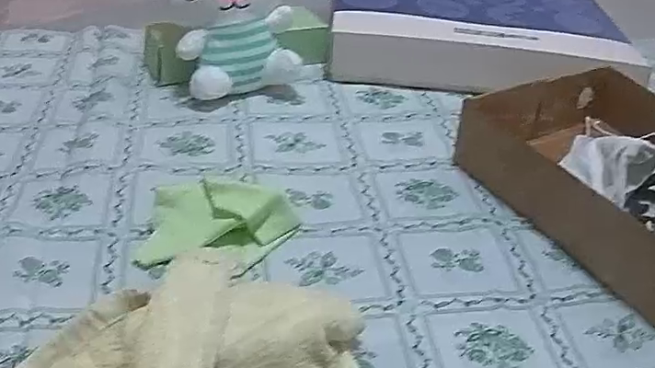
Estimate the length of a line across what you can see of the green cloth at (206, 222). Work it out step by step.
Actual size ~ 10.8 cm
Edges: (153, 222), (299, 223)
Size in pixels = sqrt((299 - 153)**2 + (223 - 222)**2) = 146 px
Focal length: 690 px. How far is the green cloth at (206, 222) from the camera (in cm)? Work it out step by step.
Depth = focal length * actual size / size in pixels = 690 * 10.8 / 146 = 51.0 cm
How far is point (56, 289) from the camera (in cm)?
44.7
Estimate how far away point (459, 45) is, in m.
0.687
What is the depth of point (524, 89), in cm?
60.2
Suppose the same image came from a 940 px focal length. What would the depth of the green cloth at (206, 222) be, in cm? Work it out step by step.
Depth = focal length * actual size / size in pixels = 940 * 10.8 / 146 = 69.5 cm
